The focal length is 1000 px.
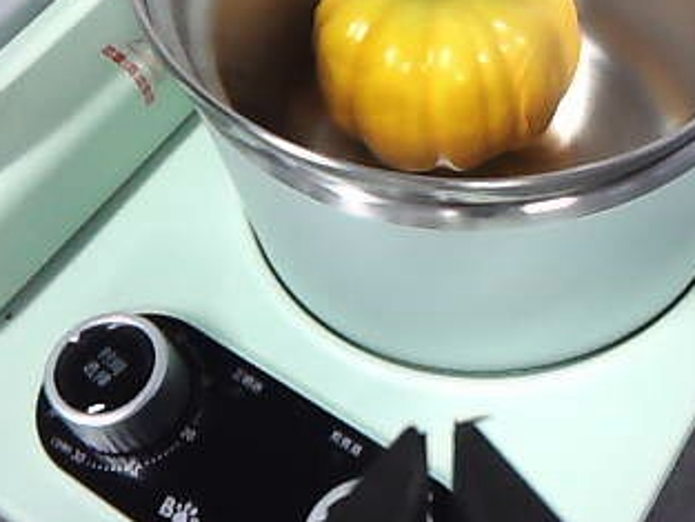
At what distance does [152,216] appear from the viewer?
31.5cm

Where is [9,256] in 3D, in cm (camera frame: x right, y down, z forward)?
(-9.5, -0.2, 29.4)

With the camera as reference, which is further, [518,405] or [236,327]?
[236,327]

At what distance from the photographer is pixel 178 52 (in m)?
0.230

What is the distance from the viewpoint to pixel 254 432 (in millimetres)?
274

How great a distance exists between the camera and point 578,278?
0.234 metres

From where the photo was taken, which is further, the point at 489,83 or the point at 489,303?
the point at 489,83

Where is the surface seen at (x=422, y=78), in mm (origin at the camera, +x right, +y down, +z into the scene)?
(21, -51, 276)

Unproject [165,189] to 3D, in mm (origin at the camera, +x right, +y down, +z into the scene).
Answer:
(-57, -22, 319)

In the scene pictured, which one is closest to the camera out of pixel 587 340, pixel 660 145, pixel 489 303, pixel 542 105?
pixel 660 145

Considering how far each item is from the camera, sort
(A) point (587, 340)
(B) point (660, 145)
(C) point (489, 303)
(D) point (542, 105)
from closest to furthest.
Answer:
(B) point (660, 145) → (C) point (489, 303) → (A) point (587, 340) → (D) point (542, 105)

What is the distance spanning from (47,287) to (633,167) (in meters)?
0.183

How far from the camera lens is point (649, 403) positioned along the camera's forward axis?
0.265m

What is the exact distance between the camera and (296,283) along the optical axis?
27.9 cm

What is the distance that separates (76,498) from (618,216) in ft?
0.524

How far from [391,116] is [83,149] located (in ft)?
0.300

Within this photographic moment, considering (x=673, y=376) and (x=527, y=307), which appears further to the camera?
(x=673, y=376)

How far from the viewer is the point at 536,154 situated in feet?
0.986

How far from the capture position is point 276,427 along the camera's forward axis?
274mm

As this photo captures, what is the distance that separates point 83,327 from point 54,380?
1.6 cm

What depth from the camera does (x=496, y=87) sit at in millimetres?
278

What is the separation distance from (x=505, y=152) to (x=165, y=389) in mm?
120

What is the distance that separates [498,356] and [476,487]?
16.5cm
